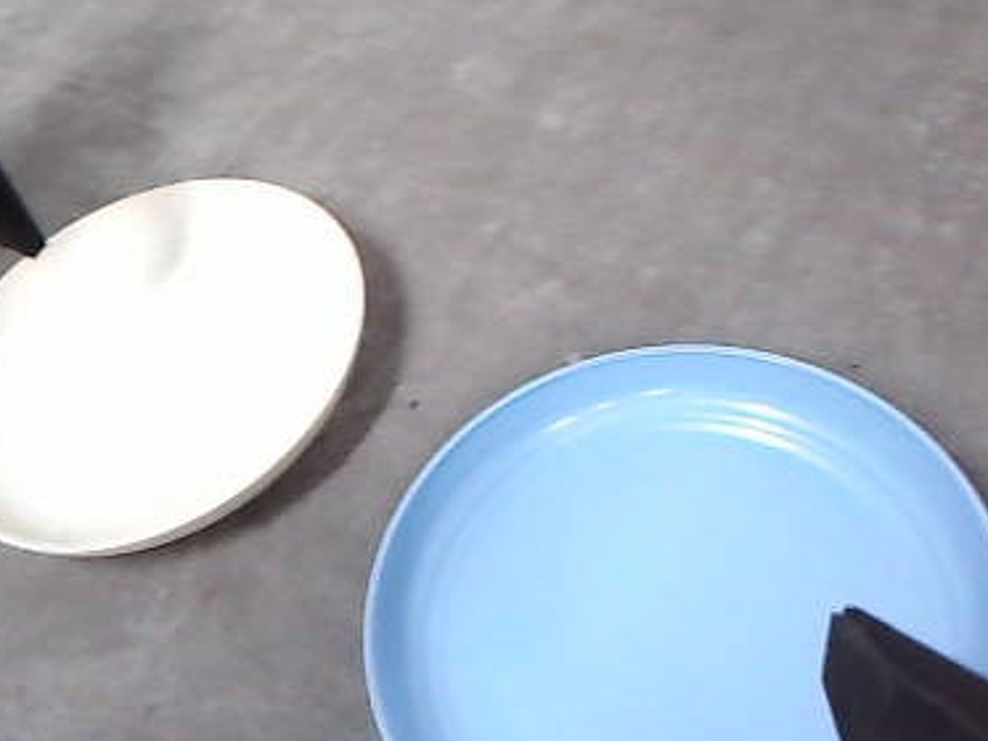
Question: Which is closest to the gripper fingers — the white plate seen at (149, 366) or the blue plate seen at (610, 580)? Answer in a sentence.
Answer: Between the blue plate seen at (610, 580) and the white plate seen at (149, 366), the end-of-arm tool is nearest to the blue plate.

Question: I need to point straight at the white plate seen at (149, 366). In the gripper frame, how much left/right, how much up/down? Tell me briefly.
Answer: Move the gripper 107 mm left and 124 mm down.

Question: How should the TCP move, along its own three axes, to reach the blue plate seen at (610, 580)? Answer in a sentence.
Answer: Move the gripper 76 mm right, 144 mm down and 248 mm forward.

